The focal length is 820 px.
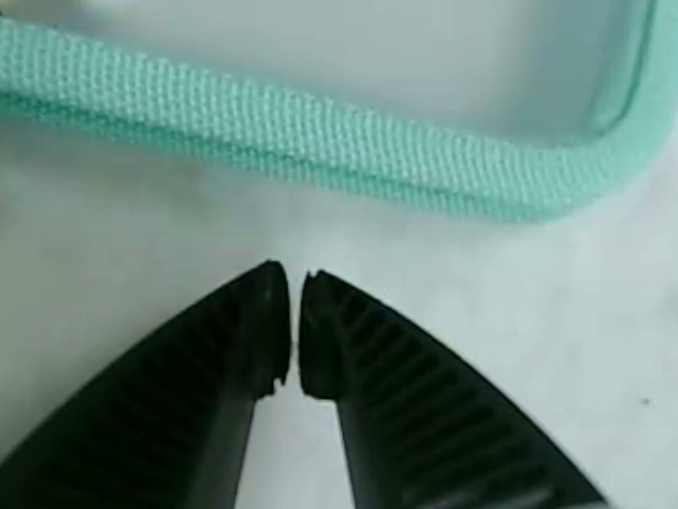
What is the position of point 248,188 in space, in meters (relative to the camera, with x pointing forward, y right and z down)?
(0.148, -0.016, -0.012)

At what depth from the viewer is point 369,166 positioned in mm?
145

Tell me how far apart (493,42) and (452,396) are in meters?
0.07

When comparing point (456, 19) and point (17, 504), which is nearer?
point (17, 504)

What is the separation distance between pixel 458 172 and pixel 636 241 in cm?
4.0

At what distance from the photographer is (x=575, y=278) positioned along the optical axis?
0.16m

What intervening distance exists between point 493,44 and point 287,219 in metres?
0.05

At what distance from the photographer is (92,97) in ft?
0.45

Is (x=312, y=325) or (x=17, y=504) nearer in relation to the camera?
(x=17, y=504)

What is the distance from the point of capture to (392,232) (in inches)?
5.89

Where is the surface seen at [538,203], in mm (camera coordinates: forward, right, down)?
(148, 36, -9)

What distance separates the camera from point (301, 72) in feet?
0.48

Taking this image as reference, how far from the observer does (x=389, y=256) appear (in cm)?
15.0

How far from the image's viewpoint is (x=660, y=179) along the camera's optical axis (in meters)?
0.16

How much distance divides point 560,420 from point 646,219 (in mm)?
42

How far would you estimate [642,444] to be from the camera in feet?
0.52

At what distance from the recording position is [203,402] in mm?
106

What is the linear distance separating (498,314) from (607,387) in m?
0.03

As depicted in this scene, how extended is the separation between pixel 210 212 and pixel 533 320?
0.206 feet

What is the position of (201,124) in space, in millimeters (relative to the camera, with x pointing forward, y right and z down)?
(141, -24, -22)
